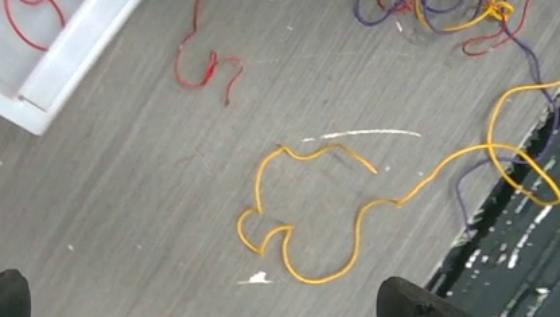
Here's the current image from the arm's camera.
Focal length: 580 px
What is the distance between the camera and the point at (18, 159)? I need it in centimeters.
36.7 centimeters
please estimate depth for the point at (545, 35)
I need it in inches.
16.5 inches
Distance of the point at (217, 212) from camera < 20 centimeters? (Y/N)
N
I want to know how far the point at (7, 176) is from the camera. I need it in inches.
14.4 inches
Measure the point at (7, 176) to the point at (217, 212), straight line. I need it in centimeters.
14.1 centimeters
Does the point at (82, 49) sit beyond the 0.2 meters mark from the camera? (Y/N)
Y
